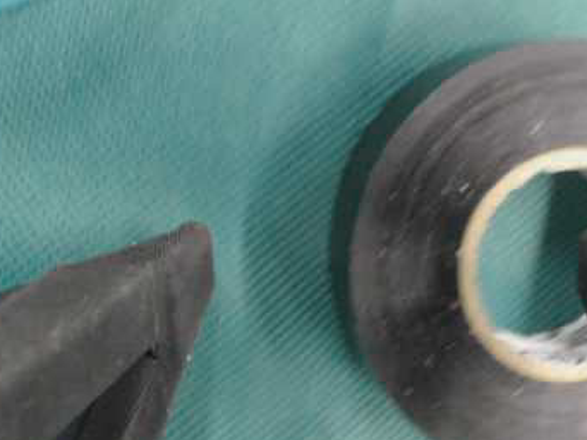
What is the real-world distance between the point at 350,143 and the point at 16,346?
7.9 cm

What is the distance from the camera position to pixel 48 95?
0.168 meters

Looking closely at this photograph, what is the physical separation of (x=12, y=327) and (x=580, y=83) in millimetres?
90

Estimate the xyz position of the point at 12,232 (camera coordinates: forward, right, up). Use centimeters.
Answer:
(16.9, -4.3, -0.2)

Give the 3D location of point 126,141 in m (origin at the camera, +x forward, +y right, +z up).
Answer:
(0.170, -0.026, 0.012)

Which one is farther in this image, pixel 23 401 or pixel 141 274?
pixel 141 274

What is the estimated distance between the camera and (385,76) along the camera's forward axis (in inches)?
6.90

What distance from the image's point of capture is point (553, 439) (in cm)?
16.9

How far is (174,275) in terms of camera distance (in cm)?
15.0

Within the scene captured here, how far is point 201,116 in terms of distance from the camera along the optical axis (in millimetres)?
172

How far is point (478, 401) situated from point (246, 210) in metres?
0.047

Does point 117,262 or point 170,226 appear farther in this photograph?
point 170,226

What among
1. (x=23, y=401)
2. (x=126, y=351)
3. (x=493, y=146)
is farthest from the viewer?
(x=493, y=146)

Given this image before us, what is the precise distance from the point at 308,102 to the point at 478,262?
39mm

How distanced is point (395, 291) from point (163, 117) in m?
0.045

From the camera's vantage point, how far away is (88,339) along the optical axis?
121mm

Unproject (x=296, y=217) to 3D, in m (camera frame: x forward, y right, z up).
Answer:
(0.176, 0.000, 0.000)

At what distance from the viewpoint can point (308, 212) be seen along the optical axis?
17.6cm

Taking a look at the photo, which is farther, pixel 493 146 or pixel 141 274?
pixel 493 146

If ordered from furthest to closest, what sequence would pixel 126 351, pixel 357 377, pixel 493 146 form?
pixel 357 377
pixel 493 146
pixel 126 351

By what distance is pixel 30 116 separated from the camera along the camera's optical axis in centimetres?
16.8

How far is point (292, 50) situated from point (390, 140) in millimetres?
25

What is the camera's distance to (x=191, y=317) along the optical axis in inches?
6.28
